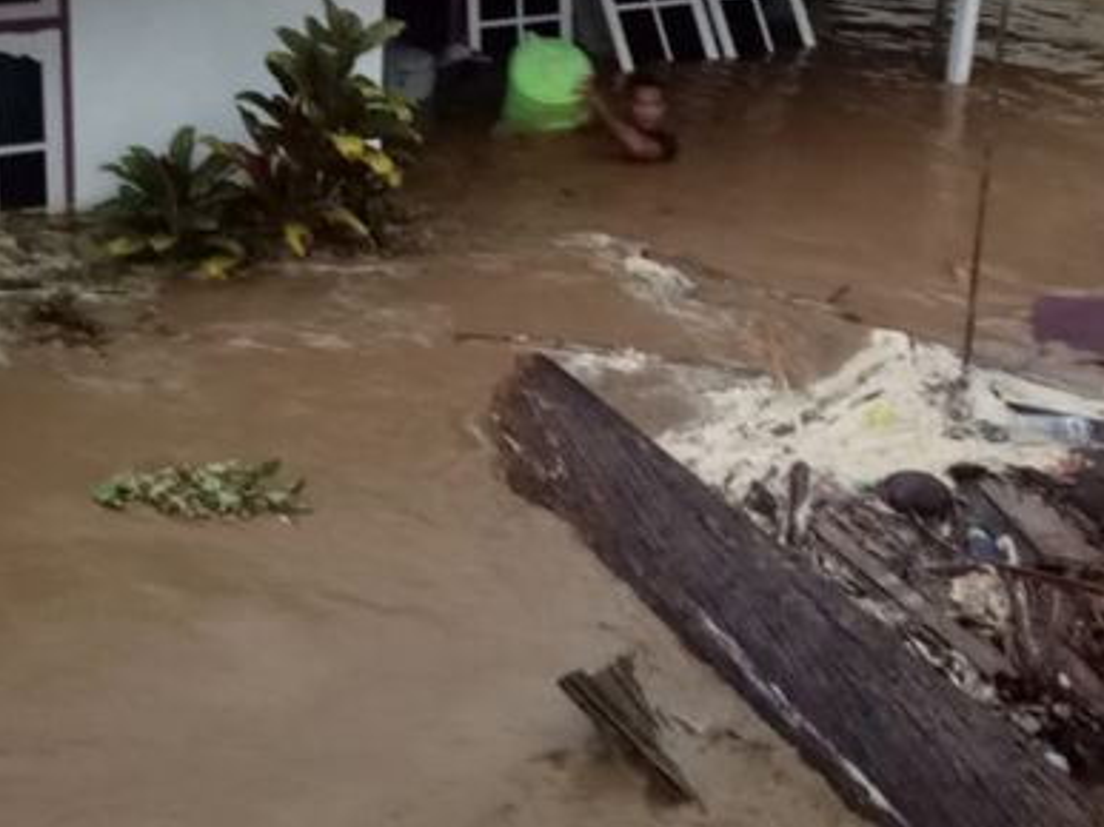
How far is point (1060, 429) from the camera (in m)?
9.00
